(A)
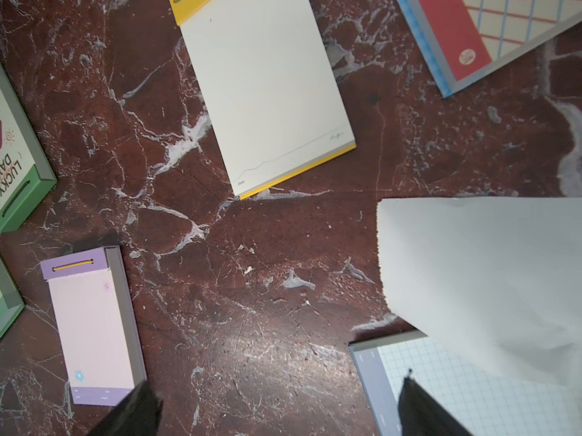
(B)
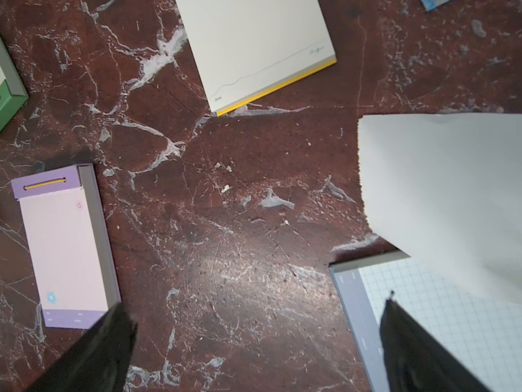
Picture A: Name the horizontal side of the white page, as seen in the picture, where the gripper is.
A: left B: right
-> A: left
